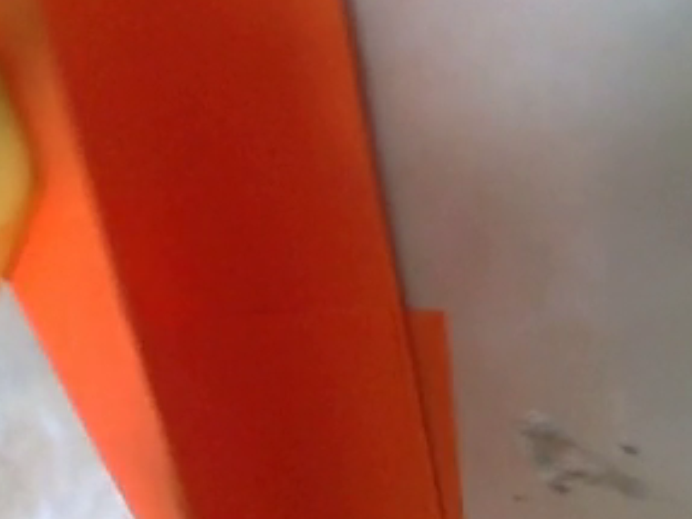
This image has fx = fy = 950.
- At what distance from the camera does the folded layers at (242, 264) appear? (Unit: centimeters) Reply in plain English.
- From the viewpoint of this photo, the folded layers at (242, 264) is 8.8 cm away.
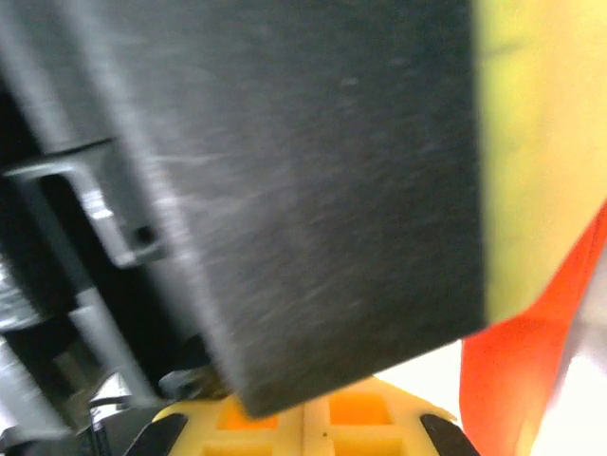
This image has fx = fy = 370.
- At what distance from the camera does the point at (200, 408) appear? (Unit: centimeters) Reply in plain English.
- From the viewpoint of this photo, the point at (200, 408) is 6.5 cm away.
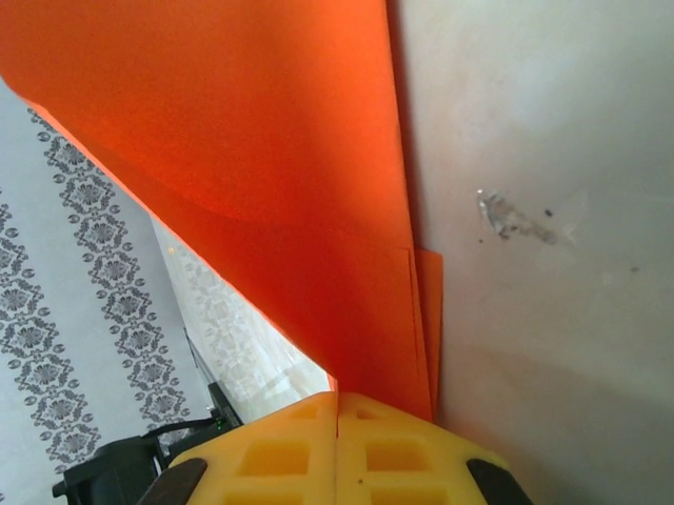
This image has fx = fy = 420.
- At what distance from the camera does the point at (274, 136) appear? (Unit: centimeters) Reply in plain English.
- From the viewpoint of this photo, the point at (274, 136) is 8.0 cm away.
